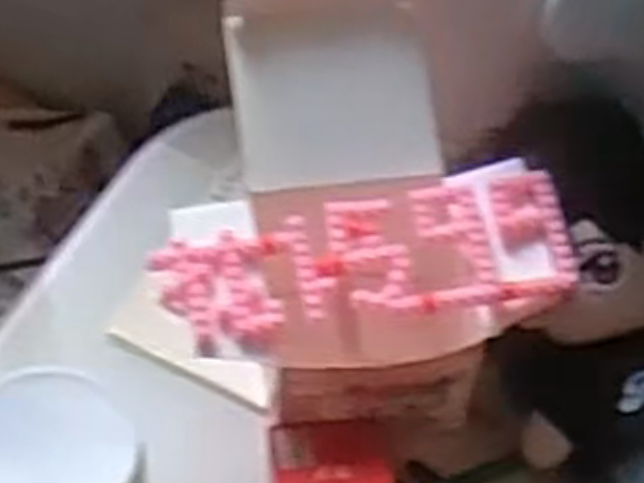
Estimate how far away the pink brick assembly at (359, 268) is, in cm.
56.6
